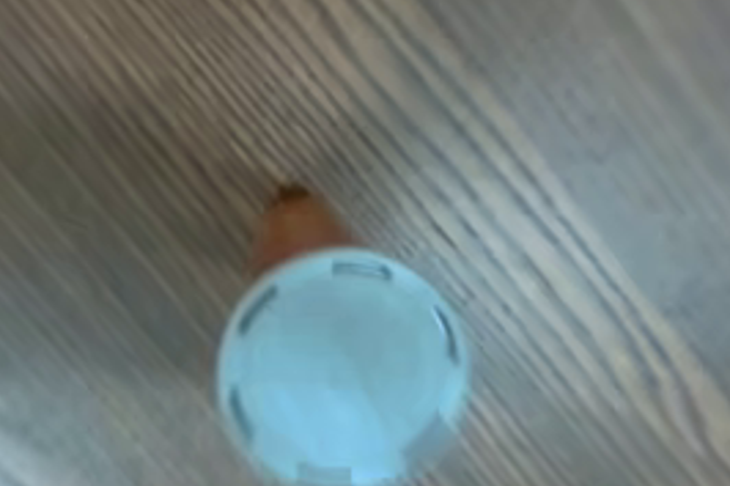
Quick one: is the white cap under 80 mm wide? -> Yes.
camera to the white cap distance pls -> About 120 mm from the camera.
